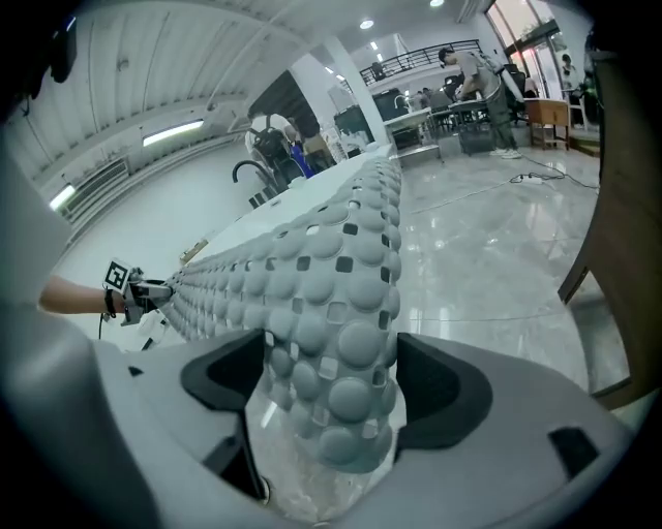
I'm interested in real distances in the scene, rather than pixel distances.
The spot at pixel (224, 201) from the spot at pixel (342, 117), distance? Tell me briefly.
3.2 metres
What distance separates the spot at pixel (342, 117) from the camera? Tell me briefly.
Looks like 2.2 metres.
What's the z-distance of the spot at pixel (224, 201) from the camera? Tell me briefly.
That's 3.3 metres.
